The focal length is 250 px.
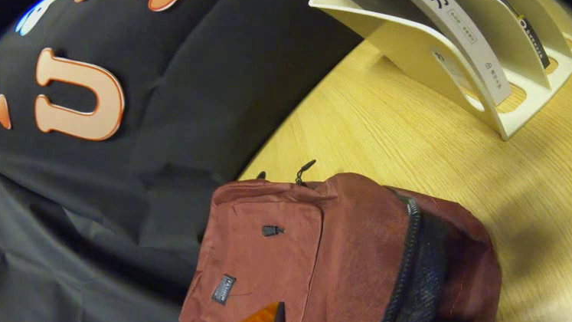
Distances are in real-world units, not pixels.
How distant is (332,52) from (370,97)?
211mm

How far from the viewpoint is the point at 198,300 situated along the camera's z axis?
30.9cm

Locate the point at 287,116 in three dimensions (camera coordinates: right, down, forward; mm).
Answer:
(3, -127, 610)

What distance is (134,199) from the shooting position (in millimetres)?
681

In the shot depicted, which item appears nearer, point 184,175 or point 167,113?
point 167,113

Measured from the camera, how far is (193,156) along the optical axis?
2.026ft

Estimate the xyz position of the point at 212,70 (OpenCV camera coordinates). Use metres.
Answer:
(-0.153, -0.221, 0.471)

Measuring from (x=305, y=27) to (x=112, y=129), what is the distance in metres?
0.519

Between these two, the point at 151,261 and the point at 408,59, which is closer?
the point at 408,59

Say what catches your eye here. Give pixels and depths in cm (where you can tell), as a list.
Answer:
- white bookshelf [523,73]
- black cloth wall [178,127]: 55.1 cm
- maroon schoolbag [339,257]

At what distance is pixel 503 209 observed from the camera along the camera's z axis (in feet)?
0.480

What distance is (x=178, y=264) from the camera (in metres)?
0.655

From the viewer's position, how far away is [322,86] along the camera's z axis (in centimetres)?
53.7

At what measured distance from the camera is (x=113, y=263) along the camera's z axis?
1.920 feet

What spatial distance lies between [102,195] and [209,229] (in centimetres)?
54.9

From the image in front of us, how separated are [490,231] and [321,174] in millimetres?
272

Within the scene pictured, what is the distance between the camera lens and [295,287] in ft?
0.747

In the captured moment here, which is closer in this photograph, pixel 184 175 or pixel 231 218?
pixel 231 218
